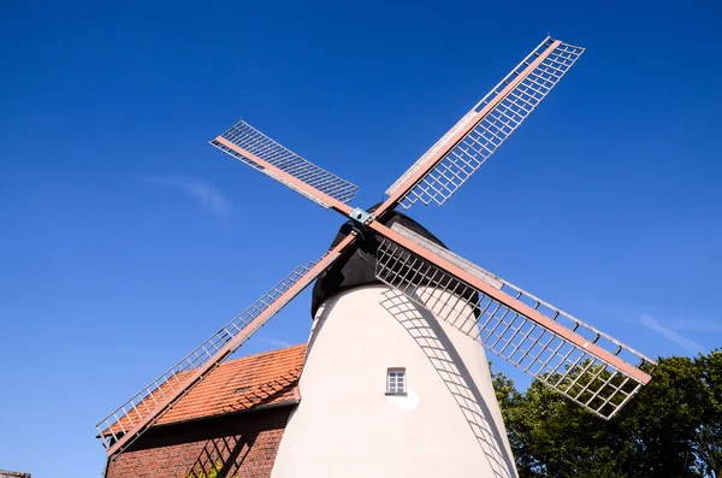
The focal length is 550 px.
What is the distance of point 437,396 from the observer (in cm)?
968

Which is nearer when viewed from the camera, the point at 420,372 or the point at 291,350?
the point at 420,372

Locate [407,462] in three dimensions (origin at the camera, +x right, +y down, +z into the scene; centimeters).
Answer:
(75, 363, 895)

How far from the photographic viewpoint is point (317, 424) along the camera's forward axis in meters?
9.89

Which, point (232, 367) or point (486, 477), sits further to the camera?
point (232, 367)

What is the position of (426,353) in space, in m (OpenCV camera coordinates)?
(1.20, 2.10, 10.12)

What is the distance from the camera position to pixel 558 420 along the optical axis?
2241cm

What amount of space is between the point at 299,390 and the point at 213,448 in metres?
2.90

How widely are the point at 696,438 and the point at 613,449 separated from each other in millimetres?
2906

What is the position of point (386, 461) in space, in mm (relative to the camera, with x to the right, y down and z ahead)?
(422, 3631, 8992)

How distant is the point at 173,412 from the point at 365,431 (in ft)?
21.0

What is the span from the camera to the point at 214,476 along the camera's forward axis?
11.5m

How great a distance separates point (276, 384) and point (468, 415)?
4355 millimetres

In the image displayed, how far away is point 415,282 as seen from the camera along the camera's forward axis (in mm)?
10867

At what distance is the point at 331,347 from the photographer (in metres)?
10.6

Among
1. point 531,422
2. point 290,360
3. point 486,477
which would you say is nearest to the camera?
point 486,477

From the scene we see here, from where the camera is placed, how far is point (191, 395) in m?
14.3

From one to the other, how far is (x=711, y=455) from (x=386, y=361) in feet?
50.2

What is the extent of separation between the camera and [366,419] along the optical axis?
31.0ft

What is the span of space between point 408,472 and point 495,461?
1650 mm

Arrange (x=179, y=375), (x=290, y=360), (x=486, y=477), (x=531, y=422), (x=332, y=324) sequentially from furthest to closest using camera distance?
(x=531, y=422) > (x=179, y=375) > (x=290, y=360) > (x=332, y=324) > (x=486, y=477)

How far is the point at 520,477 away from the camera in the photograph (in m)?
24.1
